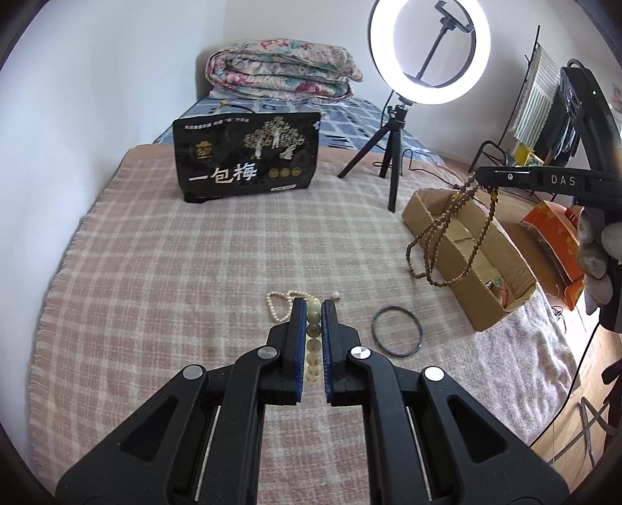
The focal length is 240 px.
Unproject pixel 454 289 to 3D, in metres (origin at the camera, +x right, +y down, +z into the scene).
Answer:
(0.218, 0.068, 0.316)

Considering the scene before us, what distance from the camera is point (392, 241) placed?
0.378 meters

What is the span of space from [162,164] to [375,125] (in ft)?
2.865

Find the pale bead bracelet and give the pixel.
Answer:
(313, 342)

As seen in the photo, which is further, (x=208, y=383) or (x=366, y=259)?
(x=366, y=259)

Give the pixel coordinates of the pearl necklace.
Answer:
(277, 307)

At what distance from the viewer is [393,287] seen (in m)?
0.312

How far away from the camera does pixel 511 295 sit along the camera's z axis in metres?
0.327

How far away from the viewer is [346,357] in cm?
7.5

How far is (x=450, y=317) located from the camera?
11.33 inches

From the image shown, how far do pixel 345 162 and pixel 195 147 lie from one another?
1.167 ft

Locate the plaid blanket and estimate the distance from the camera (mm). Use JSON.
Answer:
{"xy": [156, 272], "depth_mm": 256}

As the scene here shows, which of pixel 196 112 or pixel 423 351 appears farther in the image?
pixel 196 112

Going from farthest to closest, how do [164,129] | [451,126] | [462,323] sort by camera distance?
[451,126], [164,129], [462,323]

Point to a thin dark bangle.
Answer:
[395,330]

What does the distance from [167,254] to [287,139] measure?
0.253 meters

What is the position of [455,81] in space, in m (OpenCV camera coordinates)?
(0.268, -0.304, 0.306)

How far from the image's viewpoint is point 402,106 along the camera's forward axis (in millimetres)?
358

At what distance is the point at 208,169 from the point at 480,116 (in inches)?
92.58

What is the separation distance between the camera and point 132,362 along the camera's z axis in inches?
6.96

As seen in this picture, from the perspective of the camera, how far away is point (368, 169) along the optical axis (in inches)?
21.64
